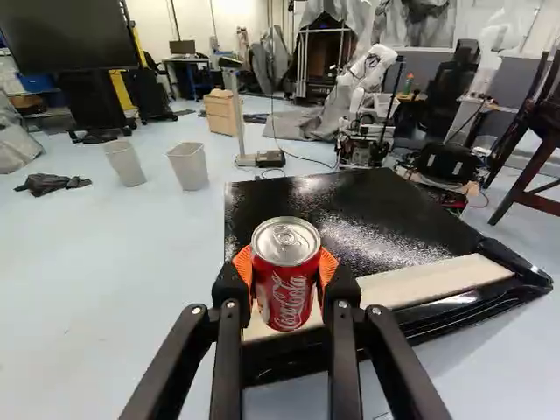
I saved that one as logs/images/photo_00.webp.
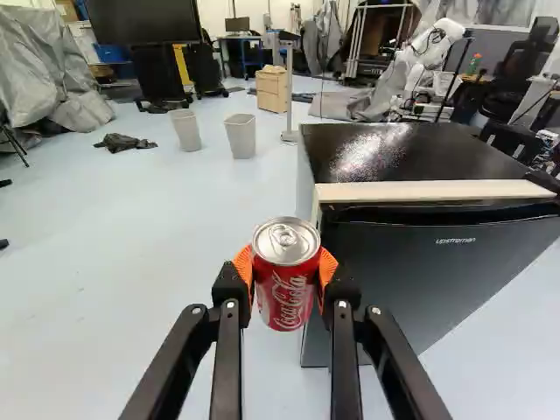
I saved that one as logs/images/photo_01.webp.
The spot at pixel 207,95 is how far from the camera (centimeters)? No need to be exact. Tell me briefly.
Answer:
About 452 cm.
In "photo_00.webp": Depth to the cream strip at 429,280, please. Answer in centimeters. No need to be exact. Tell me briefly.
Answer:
Roughly 30 cm from the viewpoint.
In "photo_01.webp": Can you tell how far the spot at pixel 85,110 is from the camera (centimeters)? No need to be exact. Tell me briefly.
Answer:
Looks like 291 cm.
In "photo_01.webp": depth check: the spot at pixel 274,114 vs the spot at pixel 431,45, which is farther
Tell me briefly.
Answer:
Probably the spot at pixel 274,114.
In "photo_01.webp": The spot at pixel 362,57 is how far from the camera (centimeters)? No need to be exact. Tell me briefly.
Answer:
483 cm.
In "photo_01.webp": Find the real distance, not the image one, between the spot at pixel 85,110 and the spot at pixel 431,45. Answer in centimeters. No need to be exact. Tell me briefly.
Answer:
Close to 431 cm.
